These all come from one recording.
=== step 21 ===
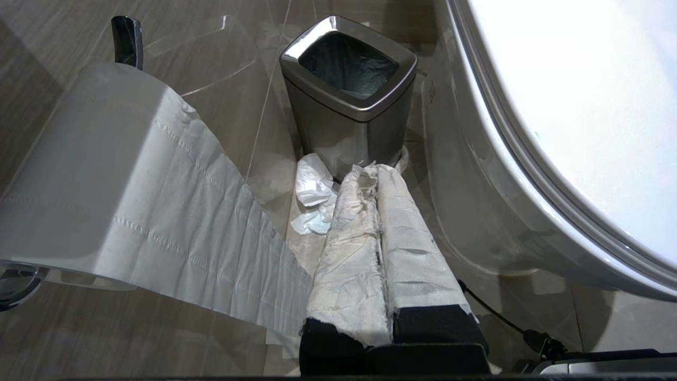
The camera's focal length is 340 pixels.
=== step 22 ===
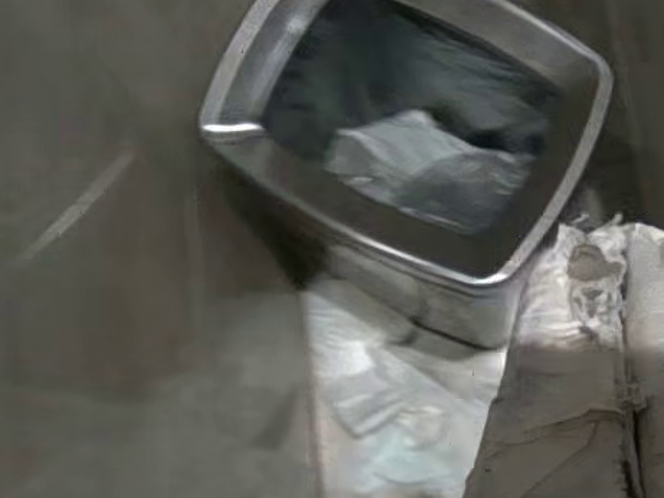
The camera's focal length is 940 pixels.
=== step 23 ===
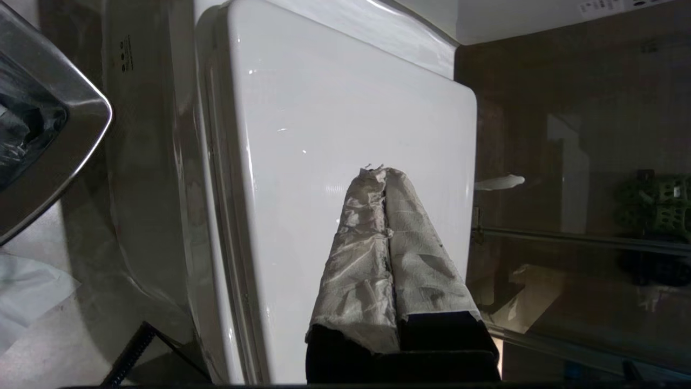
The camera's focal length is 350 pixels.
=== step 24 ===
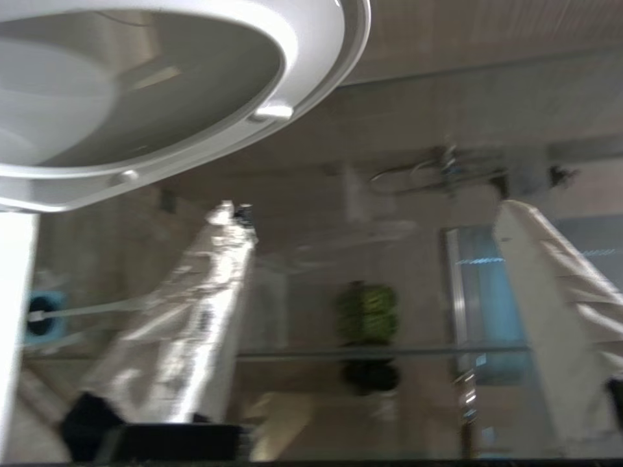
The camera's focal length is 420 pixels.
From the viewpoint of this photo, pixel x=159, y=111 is 43.9 centimetres away.
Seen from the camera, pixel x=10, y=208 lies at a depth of 57.6 centimetres.
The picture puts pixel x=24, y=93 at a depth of 38.8 centimetres.
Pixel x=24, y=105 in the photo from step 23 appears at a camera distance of 31.9 centimetres.
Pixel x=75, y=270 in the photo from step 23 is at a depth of 56.4 centimetres.
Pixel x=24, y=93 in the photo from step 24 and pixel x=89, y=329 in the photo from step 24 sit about 63.4 centimetres from each other.
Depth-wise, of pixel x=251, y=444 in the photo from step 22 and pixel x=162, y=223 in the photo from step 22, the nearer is pixel x=162, y=223 in the photo from step 22.
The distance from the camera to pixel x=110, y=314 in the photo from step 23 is 59.9 centimetres.
